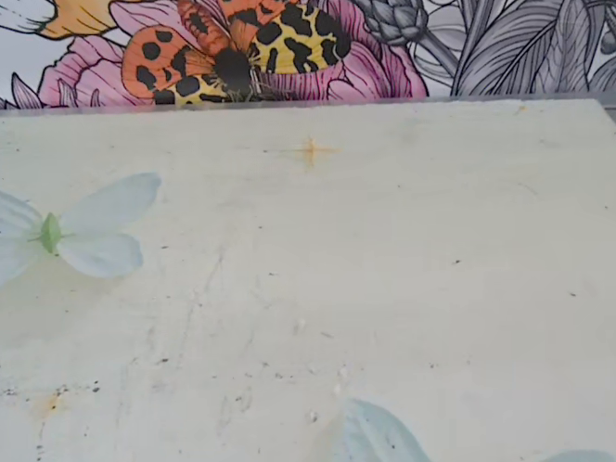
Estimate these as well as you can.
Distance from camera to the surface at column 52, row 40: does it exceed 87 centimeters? No
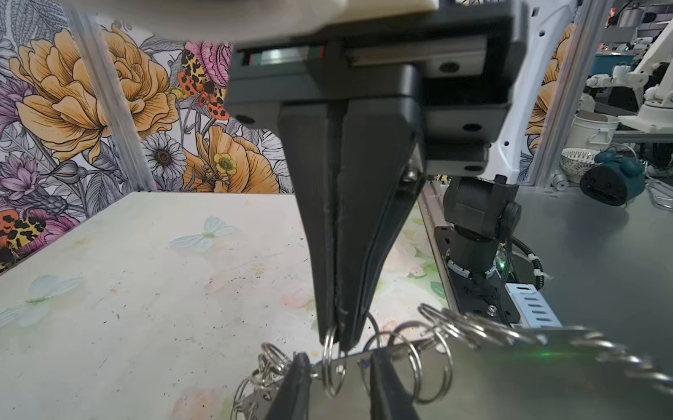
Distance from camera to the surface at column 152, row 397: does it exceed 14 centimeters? Yes
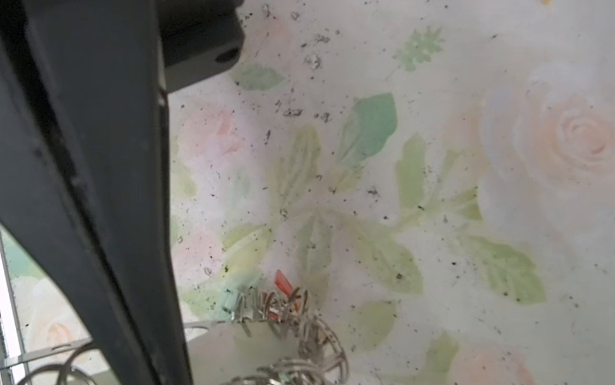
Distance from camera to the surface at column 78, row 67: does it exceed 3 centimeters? Yes
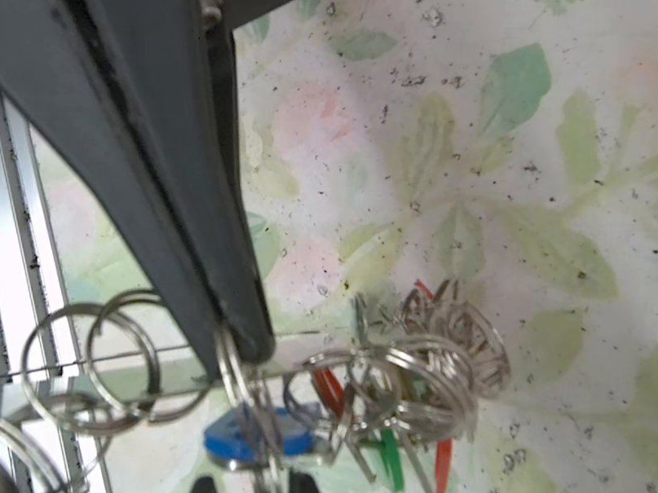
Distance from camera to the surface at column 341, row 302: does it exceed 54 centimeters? No
